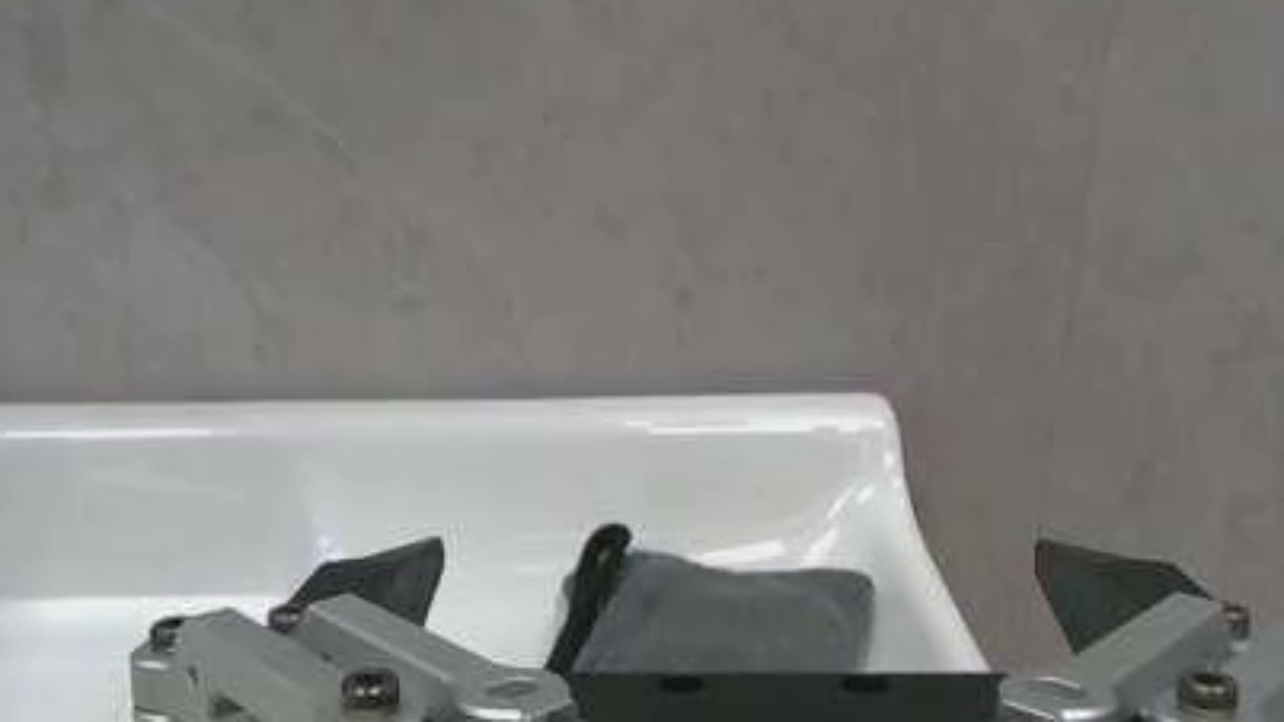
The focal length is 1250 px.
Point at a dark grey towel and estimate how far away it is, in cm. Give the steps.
Pixel: (678, 618)
Endpoints: (601, 611), (869, 622)
Span in the image = sqrt((869 - 601)^2 + (622 - 611)^2) = 268 px
Actual span ≈ 9.0 cm
Distance = focal length * actual span / span in the image = 1250 * 9.0 / 268 = 42.0 cm
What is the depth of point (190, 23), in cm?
42.6
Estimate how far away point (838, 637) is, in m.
0.401
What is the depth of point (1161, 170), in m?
0.492
